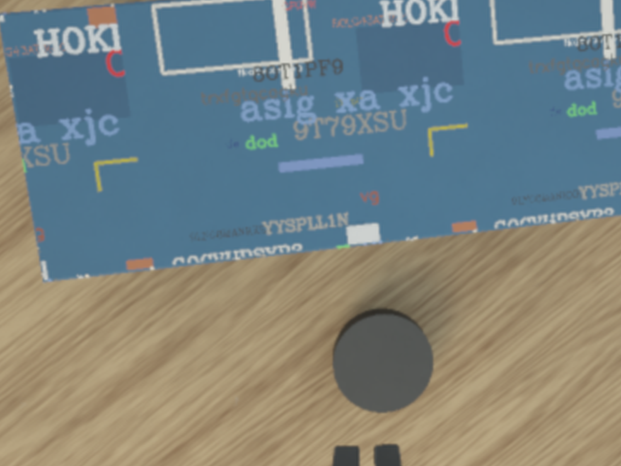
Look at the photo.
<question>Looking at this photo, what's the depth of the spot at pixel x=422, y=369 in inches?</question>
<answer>9.9</answer>
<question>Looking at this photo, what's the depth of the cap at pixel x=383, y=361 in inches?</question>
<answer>9.9</answer>
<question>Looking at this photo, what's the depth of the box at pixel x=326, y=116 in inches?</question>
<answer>7.4</answer>
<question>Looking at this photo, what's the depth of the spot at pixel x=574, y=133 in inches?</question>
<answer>7.4</answer>
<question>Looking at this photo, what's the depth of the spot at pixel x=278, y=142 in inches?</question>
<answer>7.5</answer>
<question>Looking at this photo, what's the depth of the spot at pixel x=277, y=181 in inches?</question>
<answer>7.5</answer>
